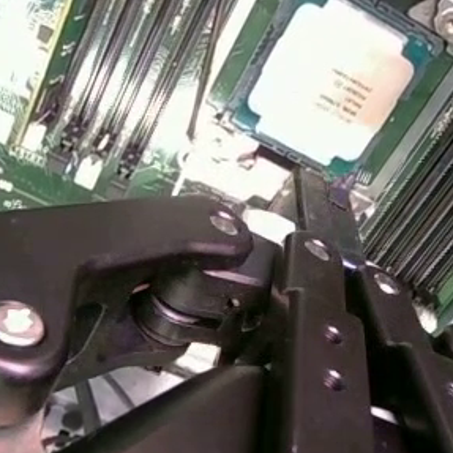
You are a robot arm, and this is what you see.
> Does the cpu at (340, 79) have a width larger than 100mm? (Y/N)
N
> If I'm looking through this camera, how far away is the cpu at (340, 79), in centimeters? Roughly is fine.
20cm
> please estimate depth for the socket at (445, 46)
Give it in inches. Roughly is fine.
8in
